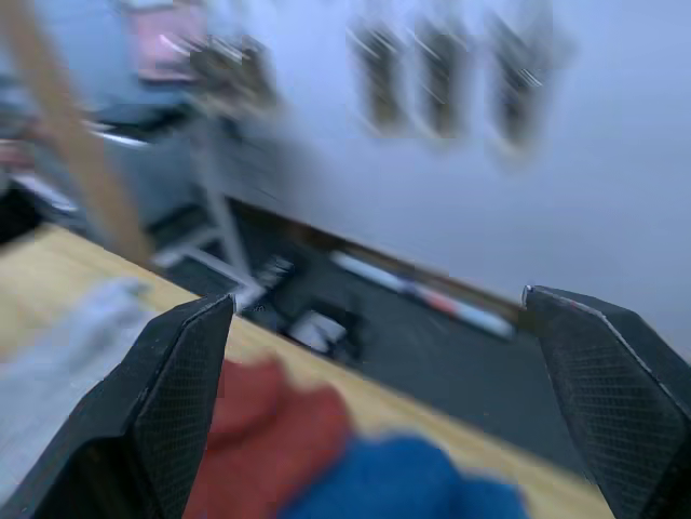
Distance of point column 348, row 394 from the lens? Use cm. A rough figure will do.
30 cm

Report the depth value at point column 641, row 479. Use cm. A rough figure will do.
7 cm

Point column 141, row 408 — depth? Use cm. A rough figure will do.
6 cm

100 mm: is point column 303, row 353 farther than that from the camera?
Yes

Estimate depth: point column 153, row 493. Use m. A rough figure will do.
0.06 m

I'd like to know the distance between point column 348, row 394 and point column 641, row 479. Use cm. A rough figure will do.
25 cm

